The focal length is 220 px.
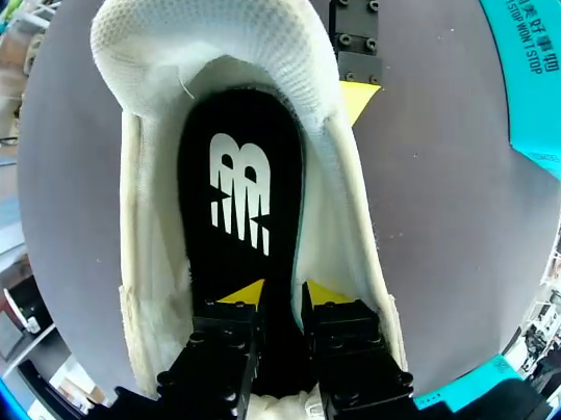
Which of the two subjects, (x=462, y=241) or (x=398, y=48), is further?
(x=462, y=241)

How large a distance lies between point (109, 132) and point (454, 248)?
31.4 cm

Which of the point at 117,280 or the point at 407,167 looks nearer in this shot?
the point at 407,167

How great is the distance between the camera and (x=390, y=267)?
154mm

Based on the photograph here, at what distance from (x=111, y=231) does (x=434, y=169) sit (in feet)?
0.883

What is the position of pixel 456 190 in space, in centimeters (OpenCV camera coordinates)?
(14.7, -1.4, 14.0)

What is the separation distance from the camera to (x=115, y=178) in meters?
0.138

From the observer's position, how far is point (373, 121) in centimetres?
13.0

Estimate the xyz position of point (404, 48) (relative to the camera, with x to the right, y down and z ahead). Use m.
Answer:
(0.096, -0.125, 0.115)

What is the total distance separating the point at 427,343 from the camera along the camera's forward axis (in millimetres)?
180

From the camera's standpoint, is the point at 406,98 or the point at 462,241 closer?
the point at 406,98

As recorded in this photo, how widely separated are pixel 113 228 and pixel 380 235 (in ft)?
0.705

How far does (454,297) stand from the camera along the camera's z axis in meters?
0.165

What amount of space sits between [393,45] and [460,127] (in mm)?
88

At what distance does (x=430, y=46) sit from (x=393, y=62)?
0.170 ft

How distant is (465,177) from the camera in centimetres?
13.7

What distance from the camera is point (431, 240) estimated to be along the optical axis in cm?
14.9

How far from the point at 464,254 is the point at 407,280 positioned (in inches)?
2.84

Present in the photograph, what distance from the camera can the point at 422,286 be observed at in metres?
0.159

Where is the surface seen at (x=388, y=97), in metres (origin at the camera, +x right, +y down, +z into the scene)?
(0.076, -0.079, 0.125)

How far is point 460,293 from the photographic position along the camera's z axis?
165 millimetres
